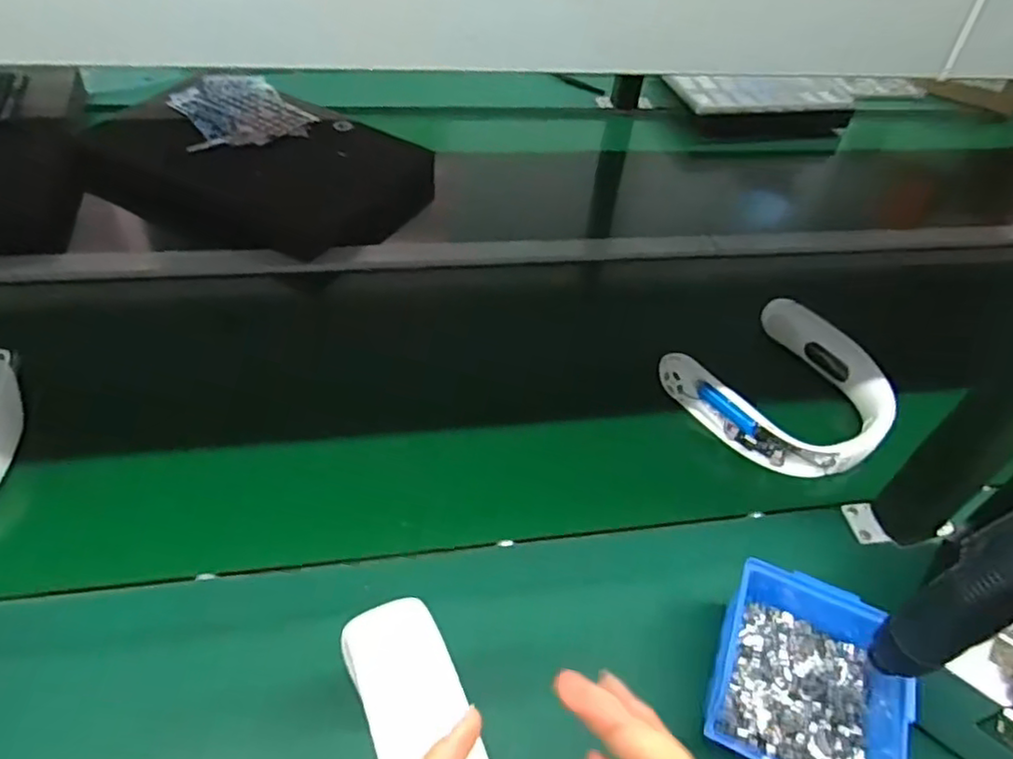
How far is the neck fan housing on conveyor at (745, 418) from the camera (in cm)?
70.2
